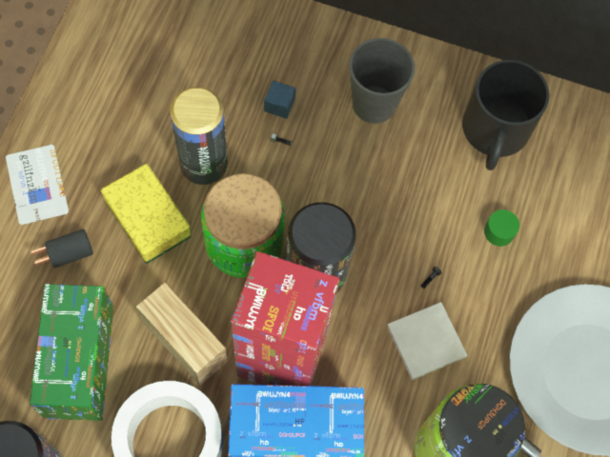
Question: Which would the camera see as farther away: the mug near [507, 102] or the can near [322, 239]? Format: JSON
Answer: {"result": "mug"}

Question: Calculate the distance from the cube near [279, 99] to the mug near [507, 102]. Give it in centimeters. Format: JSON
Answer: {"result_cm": 26.5}

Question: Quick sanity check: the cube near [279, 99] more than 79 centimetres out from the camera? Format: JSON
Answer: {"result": true}

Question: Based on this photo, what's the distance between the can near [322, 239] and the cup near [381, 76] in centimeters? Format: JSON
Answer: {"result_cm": 26.7}

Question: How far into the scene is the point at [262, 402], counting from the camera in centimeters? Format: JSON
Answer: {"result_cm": 94.6}

